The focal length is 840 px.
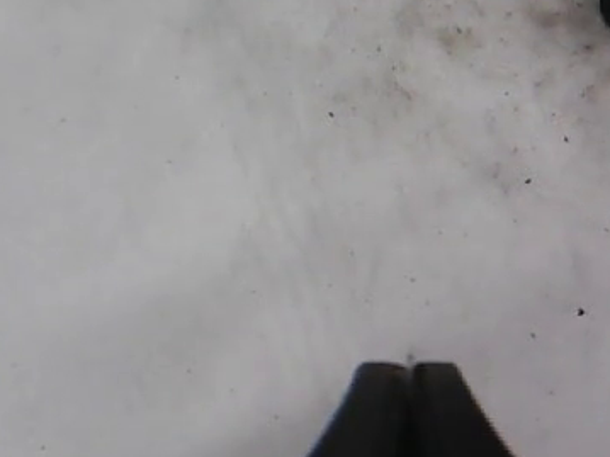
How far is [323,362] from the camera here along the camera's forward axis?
0.23 m

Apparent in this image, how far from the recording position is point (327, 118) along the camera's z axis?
0.25m

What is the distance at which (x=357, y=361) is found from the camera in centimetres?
23.3

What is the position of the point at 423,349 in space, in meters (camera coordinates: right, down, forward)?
(0.033, 0.034, 0.235)

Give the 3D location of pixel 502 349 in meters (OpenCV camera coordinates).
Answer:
(0.056, 0.034, 0.236)

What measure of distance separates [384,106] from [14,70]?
10.6 cm

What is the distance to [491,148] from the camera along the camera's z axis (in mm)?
251

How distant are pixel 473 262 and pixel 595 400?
5.2 centimetres

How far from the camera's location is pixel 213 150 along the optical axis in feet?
0.81

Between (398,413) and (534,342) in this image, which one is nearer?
(398,413)

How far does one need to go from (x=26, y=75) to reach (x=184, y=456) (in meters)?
0.12

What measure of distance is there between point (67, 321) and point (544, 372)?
13.1 centimetres

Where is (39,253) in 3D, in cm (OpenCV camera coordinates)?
(-7.0, 0.7, 23.5)

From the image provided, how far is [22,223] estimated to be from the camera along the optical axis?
237 millimetres

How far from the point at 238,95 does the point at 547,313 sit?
0.11m

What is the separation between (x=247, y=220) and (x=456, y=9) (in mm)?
96

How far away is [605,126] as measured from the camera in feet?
0.84

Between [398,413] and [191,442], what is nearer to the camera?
[398,413]

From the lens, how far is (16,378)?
0.23 metres

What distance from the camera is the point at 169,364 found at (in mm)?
230

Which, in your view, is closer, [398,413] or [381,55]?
[398,413]
